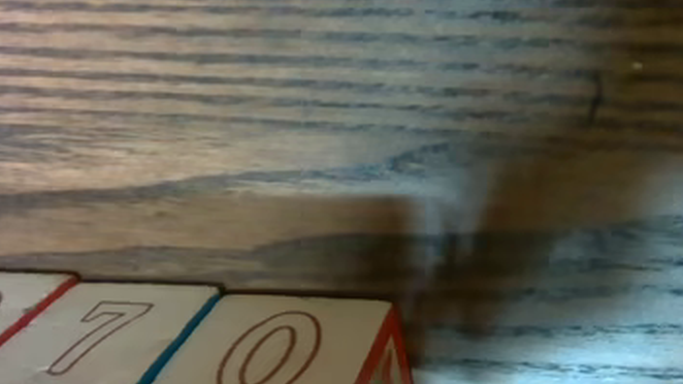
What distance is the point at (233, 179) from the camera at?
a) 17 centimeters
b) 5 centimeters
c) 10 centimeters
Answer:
c
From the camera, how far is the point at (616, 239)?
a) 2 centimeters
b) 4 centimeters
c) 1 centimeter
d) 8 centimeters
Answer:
d
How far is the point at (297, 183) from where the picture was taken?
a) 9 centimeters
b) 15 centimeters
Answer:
a
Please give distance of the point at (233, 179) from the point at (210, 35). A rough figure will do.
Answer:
2 centimeters
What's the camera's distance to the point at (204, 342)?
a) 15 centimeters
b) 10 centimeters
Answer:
b
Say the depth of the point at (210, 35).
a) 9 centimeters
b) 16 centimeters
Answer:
a
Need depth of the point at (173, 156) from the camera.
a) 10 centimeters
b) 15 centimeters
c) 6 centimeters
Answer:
a
